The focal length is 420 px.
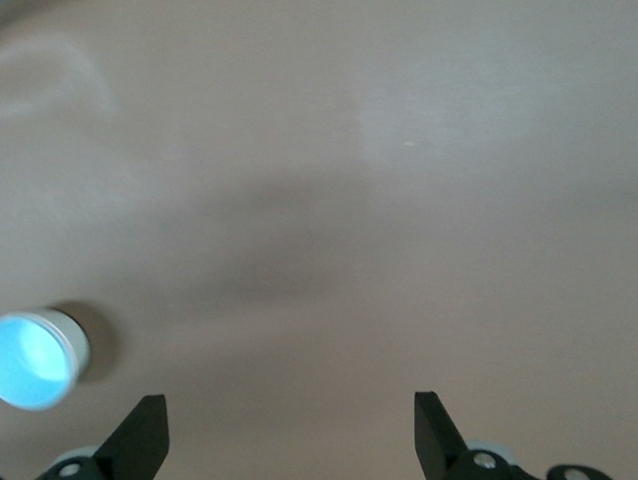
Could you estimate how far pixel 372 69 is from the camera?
46.9 cm

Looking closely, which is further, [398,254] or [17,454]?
[17,454]

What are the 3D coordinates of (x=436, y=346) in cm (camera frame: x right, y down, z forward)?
(14.6, 13.3, 52.2)

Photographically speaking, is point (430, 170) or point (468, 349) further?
point (468, 349)

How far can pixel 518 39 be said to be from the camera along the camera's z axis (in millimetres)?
447

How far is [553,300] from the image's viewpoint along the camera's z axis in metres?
0.494

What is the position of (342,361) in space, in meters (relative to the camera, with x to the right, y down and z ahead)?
(0.031, 0.157, 0.541)

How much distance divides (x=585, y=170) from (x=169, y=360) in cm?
56.5

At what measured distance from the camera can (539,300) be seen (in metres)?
0.496

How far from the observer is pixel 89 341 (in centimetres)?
57.3

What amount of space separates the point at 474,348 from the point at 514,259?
0.395ft

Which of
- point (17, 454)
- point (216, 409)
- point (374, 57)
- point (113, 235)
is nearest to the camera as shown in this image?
point (374, 57)

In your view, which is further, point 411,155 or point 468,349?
point 468,349

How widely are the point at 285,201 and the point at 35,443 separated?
528 millimetres

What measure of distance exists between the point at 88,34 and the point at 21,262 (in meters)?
0.306

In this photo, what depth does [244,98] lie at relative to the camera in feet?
1.606

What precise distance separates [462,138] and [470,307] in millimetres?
199

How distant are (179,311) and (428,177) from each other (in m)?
0.357

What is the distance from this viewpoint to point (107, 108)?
50.8 cm

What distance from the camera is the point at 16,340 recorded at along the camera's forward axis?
530 millimetres

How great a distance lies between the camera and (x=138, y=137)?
20.16 inches

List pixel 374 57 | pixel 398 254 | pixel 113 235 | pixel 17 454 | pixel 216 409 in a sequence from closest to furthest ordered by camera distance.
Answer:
pixel 374 57, pixel 398 254, pixel 113 235, pixel 216 409, pixel 17 454

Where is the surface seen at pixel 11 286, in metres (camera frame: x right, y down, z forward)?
(-0.418, 0.064, 0.565)
